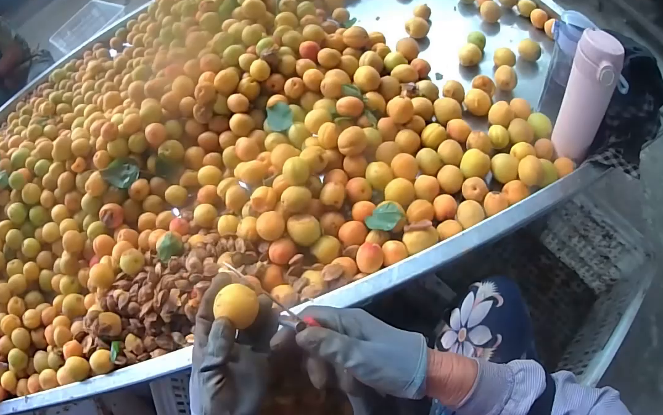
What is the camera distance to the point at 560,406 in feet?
0.861

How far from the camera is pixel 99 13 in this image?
158.4cm

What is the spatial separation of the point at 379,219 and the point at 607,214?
500mm

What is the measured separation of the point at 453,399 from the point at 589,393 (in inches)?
5.68

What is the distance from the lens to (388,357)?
281 mm

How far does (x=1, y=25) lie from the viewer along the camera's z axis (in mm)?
945

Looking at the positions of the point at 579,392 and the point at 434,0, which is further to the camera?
the point at 434,0

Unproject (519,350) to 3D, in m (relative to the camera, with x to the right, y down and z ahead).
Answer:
(0.231, 0.162, 0.389)

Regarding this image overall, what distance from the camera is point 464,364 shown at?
11.52 inches

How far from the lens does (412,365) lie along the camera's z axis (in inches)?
10.94

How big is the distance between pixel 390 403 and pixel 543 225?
0.546m

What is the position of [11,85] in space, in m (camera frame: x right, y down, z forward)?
(-1.329, -0.556, 1.126)

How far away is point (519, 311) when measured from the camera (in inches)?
15.91

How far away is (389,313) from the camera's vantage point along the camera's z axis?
861 millimetres

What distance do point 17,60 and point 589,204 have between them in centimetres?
193.6

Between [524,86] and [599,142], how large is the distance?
20.8 cm

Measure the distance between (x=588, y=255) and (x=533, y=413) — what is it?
598 millimetres

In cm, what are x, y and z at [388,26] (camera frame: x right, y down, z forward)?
(13.0, -37.2, 72.2)

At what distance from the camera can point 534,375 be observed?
286mm
